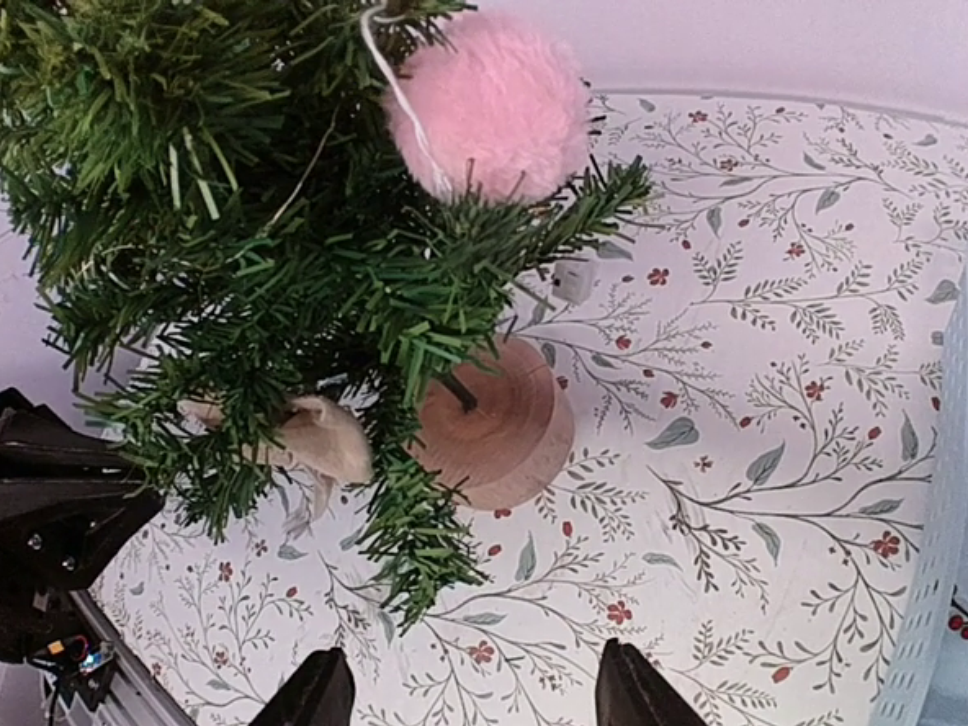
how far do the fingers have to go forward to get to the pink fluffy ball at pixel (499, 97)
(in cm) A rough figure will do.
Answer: 8 centimeters
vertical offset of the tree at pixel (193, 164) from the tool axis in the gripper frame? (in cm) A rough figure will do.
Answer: Up 9 centimeters
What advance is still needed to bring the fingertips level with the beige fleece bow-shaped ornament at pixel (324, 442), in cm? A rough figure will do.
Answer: 12 centimeters
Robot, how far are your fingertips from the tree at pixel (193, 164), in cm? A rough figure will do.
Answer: 12 centimeters
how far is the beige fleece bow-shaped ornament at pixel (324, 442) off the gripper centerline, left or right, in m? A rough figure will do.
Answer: Left 0.05 meters
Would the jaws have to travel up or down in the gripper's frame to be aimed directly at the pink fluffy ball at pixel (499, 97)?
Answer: Up
